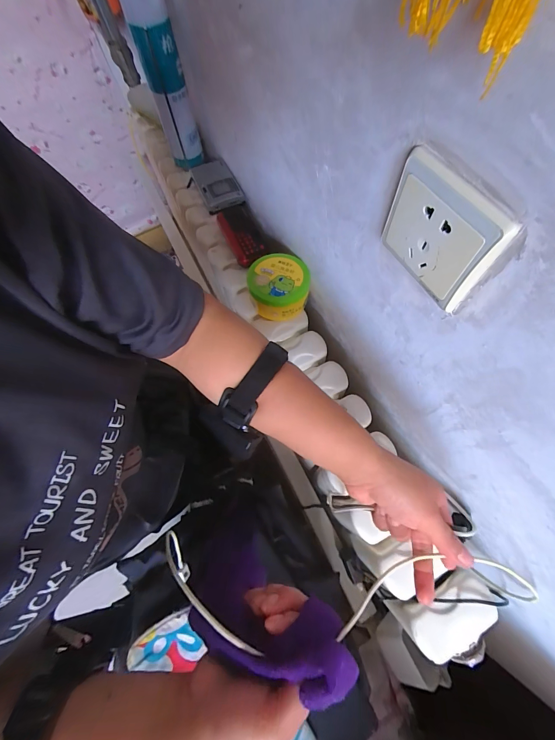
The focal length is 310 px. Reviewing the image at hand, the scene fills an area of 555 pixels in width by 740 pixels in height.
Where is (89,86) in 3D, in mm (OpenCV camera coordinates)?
(-569, -870, 877)

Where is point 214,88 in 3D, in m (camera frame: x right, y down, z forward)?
(-0.089, -0.406, 0.407)

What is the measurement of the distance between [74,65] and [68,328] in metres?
1.123

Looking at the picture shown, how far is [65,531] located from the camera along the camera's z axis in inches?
9.26

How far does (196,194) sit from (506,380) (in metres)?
0.600

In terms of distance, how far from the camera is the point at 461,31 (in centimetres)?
12.8

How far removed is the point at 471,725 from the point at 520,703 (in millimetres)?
80

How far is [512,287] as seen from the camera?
17.9 cm

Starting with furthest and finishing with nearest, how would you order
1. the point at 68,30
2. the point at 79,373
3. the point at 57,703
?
the point at 68,30, the point at 57,703, the point at 79,373

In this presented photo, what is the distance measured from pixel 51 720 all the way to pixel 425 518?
31.7 centimetres

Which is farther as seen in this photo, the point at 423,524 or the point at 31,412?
the point at 423,524

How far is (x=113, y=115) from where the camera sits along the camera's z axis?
97.5 centimetres

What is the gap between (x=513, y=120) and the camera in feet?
0.436

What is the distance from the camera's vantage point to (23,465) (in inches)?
8.06

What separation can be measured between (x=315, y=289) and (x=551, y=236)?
13.82 inches

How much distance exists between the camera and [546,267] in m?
0.155

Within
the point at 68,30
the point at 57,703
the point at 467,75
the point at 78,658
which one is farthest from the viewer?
the point at 68,30

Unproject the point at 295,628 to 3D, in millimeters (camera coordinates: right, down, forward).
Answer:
(15, 191, 262)

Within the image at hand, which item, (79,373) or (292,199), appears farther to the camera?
(292,199)

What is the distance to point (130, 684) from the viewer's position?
28.5 cm

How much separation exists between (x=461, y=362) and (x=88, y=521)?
0.314 meters

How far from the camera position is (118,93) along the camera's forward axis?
35.64 inches

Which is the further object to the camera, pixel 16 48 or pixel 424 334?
pixel 16 48
